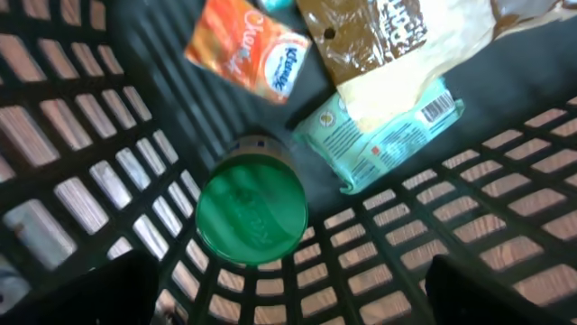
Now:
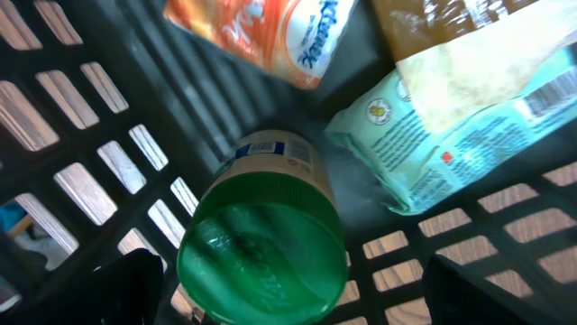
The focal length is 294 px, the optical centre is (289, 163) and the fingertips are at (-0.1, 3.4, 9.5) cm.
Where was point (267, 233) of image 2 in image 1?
[255, 187]
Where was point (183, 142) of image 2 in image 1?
[188, 145]
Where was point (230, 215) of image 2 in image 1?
[233, 172]
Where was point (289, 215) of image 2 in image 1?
[270, 172]
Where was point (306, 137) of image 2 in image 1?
[278, 140]
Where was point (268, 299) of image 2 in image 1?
[256, 237]
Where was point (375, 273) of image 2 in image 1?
[331, 237]
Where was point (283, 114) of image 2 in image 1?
[263, 123]
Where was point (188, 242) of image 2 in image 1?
[205, 193]
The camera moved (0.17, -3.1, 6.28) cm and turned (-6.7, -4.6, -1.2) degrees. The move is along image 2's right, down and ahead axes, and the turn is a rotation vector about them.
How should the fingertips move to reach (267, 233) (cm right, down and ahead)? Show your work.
In image 1: (255, 187)
Lens distortion: small
With the camera's turn undone = (255, 187) rotated by (6.7, 4.6, 1.2) degrees = (279, 152)
Disparity in y = 152 - 233 = -81 px
Pixels from centre = 152 - 163 = -11 px
Depth = (focal length * move down - pixels from centre * move ahead) / disparity = (294 * (-3.1) - (-11) * 6.28) / (-81) = (-911.4 - (-69.08)) / (-81) = -842.32 / (-81) = 10.4 cm
Right of the camera = (x - centre x) * depth / focal length = (267 - 289) * 10.4 / 294 = -0.8 cm
Down from the camera = (y - centre y) * depth / focal length = (233 - 163) * 10.4 / 294 = 2.5 cm
Offset = (right, down, depth) - fingertips = (-0.8, 2.5, 10.4) - (-0.1, 3.4, 9.5) = (-0.7, -0.9, 0.9) cm
Between the fingers? maybe
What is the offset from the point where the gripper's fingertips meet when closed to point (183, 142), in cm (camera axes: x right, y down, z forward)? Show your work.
In image 1: (188, 145)
Lens distortion: small
With the camera's turn undone = (188, 145) rotated by (6.7, 4.6, 1.2) degrees = (213, 109)
Disparity in y = 109 - 142 = -33 px
Pixels from centre = 109 - 163 = -54 px
Depth = (focal length * move down - pixels from centre * move ahead) / disparity = (294 * (-3.1) - (-54) * 6.28) / (-33) = (-911.4 - (-339.12)) / (-33) = -572.28 / (-33) = 17.3 cm
Right of the camera = (x - centre x) * depth / focal length = (183 - 289) * 17.3 / 294 = -6.2 cm
Down from the camera = (y - centre y) * depth / focal length = (142 - 163) * 17.3 / 294 = -1.2 cm
Offset = (right, down, depth) - fingertips = (-6.2, -1.2, 17.3) - (-0.1, 3.4, 9.5) = (-6.1, -4.6, 7.8) cm
Between the fingers? no
